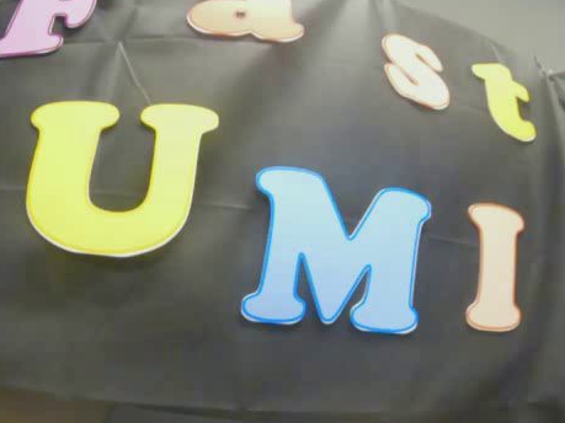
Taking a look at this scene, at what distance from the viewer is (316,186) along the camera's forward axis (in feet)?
2.366

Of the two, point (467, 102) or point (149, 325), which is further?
point (467, 102)

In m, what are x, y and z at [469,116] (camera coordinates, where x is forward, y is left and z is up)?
(0.851, -0.461, 0.280)

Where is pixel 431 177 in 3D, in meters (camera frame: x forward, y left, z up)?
(0.794, -0.317, 0.095)

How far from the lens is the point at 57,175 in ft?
2.011

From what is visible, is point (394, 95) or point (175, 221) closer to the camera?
point (175, 221)

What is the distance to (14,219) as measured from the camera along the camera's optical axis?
0.578 m

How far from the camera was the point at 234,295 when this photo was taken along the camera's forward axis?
0.654 metres

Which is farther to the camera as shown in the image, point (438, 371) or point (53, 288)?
point (438, 371)

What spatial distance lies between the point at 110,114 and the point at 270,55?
349 mm

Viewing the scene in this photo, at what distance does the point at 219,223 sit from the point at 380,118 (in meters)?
0.420

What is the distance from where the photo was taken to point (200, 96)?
2.346ft

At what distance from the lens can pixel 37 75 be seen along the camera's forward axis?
65.5 cm

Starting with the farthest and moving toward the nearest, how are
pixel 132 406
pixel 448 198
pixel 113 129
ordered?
pixel 448 198, pixel 113 129, pixel 132 406

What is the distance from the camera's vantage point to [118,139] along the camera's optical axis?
66.8 cm

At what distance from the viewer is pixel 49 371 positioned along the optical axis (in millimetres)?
546

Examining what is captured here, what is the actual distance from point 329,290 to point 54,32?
84.0 centimetres

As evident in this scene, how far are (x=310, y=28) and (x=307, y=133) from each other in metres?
0.309

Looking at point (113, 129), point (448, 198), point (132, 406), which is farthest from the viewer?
point (448, 198)

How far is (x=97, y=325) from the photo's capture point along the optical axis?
58.5 cm

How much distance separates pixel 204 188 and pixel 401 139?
42.4 cm

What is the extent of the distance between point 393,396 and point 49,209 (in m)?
0.771

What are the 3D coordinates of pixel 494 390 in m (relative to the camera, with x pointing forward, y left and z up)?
(0.762, -0.548, -0.420)
